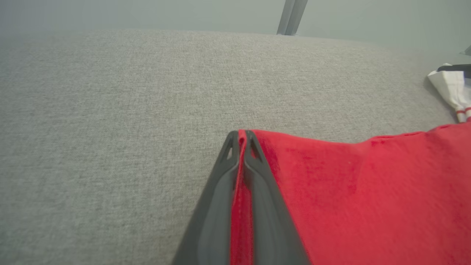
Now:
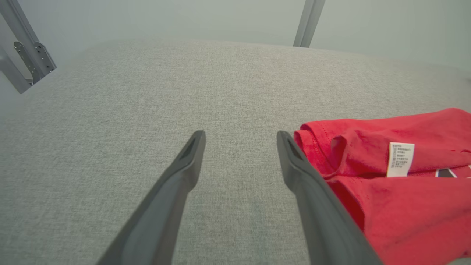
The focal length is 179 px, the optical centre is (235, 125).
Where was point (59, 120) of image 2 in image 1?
out of view
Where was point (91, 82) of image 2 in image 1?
out of view
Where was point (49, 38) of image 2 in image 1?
out of view
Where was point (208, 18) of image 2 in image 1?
out of view
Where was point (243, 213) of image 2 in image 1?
out of view
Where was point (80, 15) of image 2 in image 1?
out of view
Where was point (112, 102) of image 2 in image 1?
out of view
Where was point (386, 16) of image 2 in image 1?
out of view
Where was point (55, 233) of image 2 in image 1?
out of view
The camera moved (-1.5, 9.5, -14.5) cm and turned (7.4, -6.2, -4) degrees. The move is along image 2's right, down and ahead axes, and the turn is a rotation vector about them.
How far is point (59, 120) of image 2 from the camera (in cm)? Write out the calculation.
Same point in image 1: out of view, so can't triangulate
Estimated depth: about 19.1 cm
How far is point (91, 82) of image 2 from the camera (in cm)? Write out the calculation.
Same point in image 1: out of view, so can't triangulate
Estimated depth: about 24.7 cm
